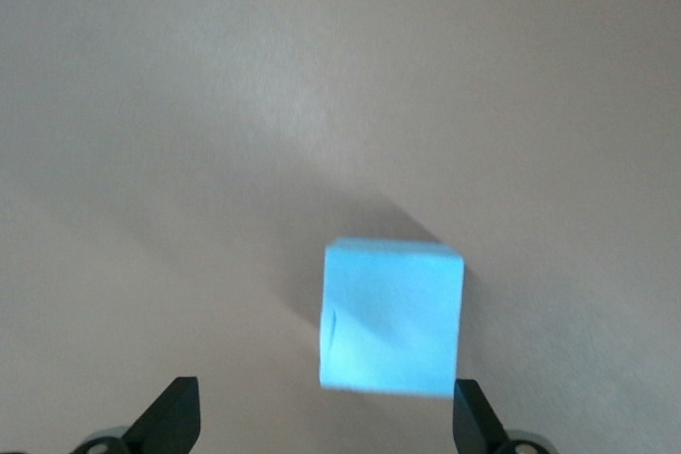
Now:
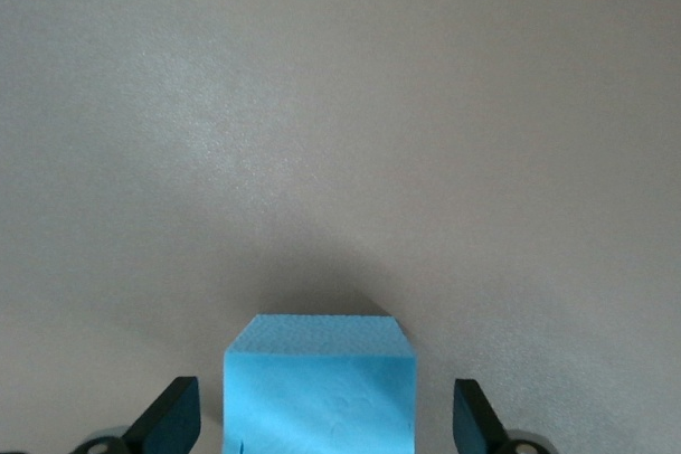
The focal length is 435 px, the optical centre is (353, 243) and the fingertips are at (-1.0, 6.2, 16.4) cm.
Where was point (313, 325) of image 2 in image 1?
[386, 244]
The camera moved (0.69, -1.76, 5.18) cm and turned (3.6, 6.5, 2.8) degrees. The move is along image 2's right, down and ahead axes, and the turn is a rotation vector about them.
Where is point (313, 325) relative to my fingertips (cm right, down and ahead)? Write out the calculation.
In image 1: (386, 244)
Lens distortion: small
Without the rotation = (386, 244) rotated by (-3.6, -6.5, -2.8) degrees = (337, 271)
Disparity in y = 271 − 325 = -54 px
Pixels from centre = 271 − 243 = 28 px
Depth = (focal length × move down − pixels from centre × move ahead) ÷ disparity = (435 × (-1.76) − 28 × 5.18) ÷ (-54) = (-765.6 − 145.04) ÷ (-54) = -910.64 ÷ (-54) = 16.9 cm
Right of the camera = (x − centre x) × depth ÷ focal length = (313 − 353) × 16.9 ÷ 435 = -1.6 cm
Down from the camera = (y − centre y) × depth ÷ focal length = (325 − 243) × 16.9 ÷ 435 = 3.2 cm
From the fingertips = (right, down, depth) − fingertips = (-1.6, 3.2, 16.9) − (-1.0, 6.2, 16.4) = (-0.6, -3.0, 0.5) cm
Between the fingers? no
